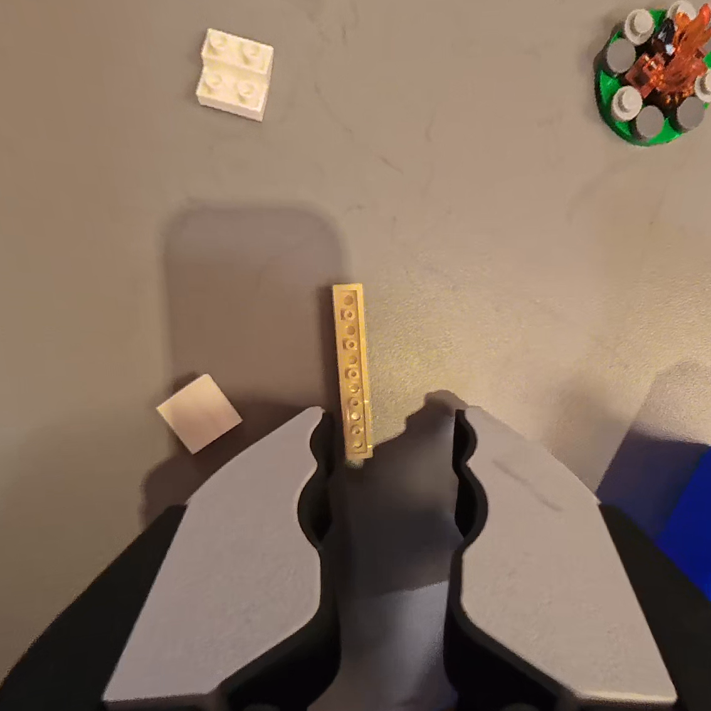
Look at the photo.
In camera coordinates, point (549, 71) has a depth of 15 cm.
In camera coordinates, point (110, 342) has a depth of 15 cm.
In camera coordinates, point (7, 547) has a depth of 15 cm.
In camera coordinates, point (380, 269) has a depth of 15 cm.
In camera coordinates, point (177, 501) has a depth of 15 cm.
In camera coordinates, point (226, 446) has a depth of 15 cm.
